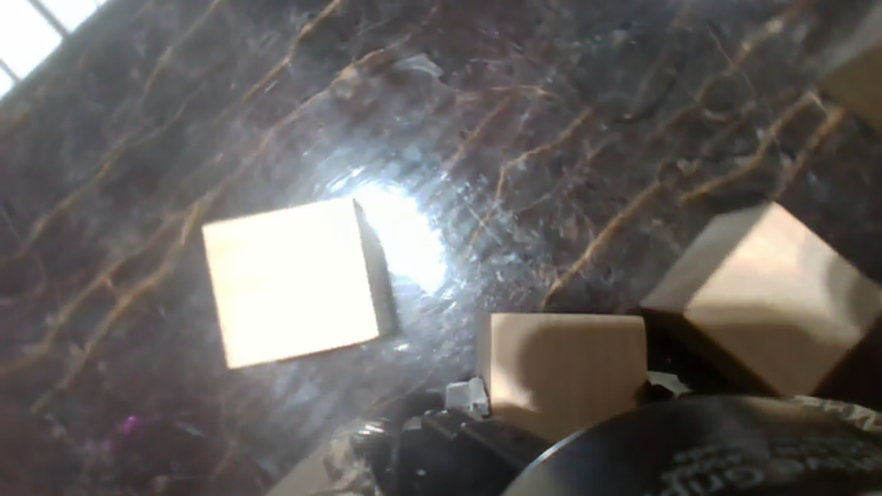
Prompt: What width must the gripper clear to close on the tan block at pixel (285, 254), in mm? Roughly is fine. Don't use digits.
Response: Fifty millimetres

